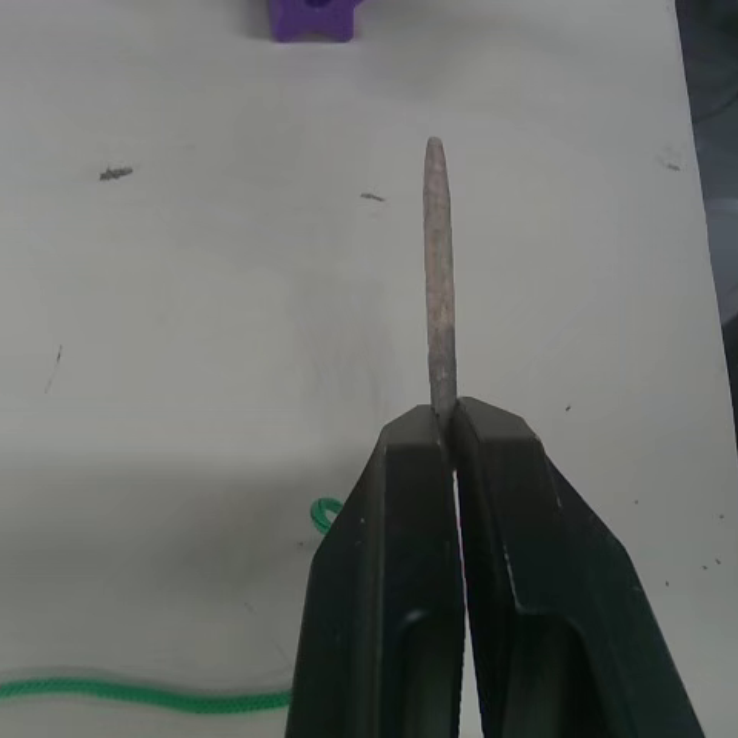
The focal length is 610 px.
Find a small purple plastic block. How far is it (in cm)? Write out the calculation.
Position in the image: (302, 22)
Opposite edges: (271, 20), (352, 20)
Size in the image = 352 - 271 = 81 px
Physical size ≈ 2.2 cm
Depth = focal length * physical size / size in the image = 610 * 2.2 / 81 = 16.6 cm
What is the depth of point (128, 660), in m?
0.117
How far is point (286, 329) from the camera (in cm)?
14.4
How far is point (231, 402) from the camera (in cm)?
13.6
